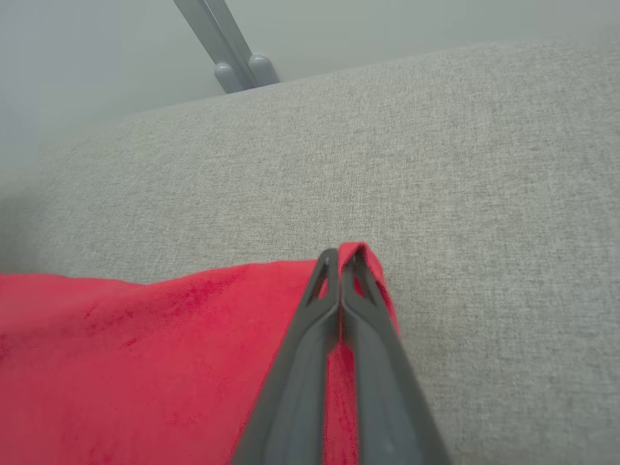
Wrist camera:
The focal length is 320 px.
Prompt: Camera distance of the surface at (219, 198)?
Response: 20.4 cm, roughly.

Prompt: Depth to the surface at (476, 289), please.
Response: 13.1 cm or so.

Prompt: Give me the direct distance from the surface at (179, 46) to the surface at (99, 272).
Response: That's roughly 49.9 cm.

